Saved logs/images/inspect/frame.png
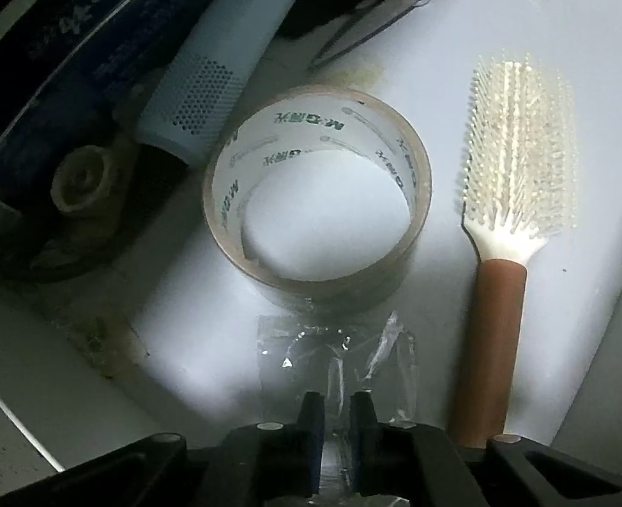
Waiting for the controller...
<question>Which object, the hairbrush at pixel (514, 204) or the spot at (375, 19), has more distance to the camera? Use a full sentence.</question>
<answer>Of the hairbrush at pixel (514, 204) and the spot at (375, 19), the camera is farther from the spot at (375, 19).</answer>
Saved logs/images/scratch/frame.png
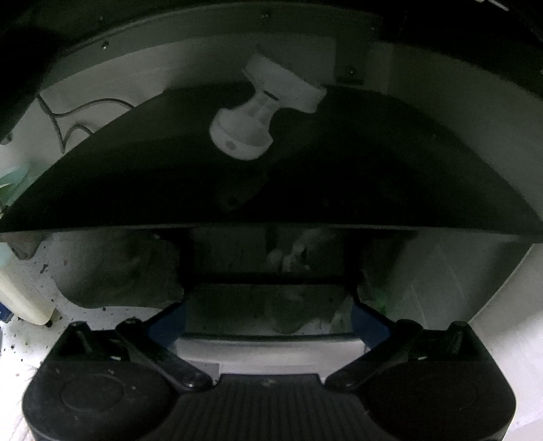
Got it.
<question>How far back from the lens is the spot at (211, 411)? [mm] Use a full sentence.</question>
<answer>Seen from the camera, the spot at (211, 411) lies at a depth of 46 mm.</answer>
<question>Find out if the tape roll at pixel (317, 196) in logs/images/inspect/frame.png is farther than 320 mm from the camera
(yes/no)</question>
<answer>No</answer>
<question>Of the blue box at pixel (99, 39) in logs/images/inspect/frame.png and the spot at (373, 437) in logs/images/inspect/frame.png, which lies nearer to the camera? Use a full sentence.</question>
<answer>When the blue box at pixel (99, 39) in logs/images/inspect/frame.png and the spot at (373, 437) in logs/images/inspect/frame.png are compared by distance to the camera, the closer is the spot at (373, 437) in logs/images/inspect/frame.png.</answer>
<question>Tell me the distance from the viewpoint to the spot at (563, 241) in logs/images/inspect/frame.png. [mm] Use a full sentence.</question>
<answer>From where the picture was taken, the spot at (563, 241) in logs/images/inspect/frame.png is about 194 mm away.</answer>
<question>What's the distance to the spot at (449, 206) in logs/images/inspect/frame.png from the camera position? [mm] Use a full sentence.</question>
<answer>The spot at (449, 206) in logs/images/inspect/frame.png lies at roughly 205 mm from the camera.</answer>
